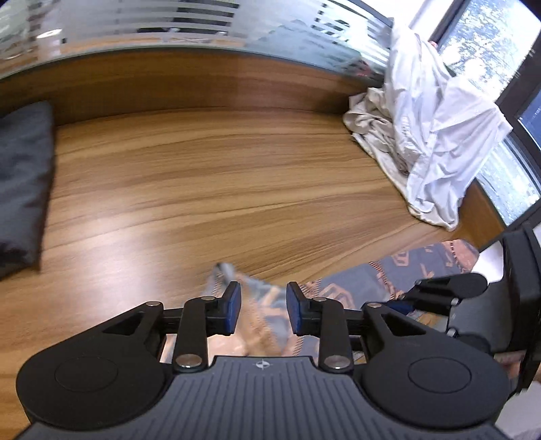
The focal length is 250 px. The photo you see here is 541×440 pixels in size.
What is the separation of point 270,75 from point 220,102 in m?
0.123

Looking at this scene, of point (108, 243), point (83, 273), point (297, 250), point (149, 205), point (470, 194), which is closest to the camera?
point (83, 273)

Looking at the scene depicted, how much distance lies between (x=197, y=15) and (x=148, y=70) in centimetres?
12.9

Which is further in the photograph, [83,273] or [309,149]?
[309,149]

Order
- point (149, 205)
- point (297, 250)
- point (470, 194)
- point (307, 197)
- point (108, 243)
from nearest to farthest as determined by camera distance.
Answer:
point (108, 243) → point (149, 205) → point (297, 250) → point (307, 197) → point (470, 194)

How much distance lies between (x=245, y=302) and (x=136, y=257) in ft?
0.461

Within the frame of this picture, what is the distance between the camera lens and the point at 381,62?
1.898 ft

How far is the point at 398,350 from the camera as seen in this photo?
2.43 inches

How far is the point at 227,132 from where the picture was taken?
1.502 ft

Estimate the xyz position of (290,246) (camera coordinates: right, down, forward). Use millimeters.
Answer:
(29, 26, 361)

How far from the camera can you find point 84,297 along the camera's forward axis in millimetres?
218

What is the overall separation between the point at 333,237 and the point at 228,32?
40.8 cm

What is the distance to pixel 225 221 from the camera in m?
0.347

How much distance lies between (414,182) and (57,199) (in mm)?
738

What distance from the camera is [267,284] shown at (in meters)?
0.316

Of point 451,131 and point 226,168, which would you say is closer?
point 226,168

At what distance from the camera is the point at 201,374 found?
0.055m

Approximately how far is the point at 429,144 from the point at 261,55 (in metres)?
0.470

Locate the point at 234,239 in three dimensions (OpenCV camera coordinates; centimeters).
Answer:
(-4.6, 1.4, 33.5)

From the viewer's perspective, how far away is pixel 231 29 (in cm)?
35.0

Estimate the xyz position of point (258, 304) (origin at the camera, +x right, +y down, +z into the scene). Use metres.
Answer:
(-0.013, 0.091, 0.297)

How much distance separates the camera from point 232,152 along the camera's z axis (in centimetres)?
43.0

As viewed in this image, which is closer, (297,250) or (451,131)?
(297,250)
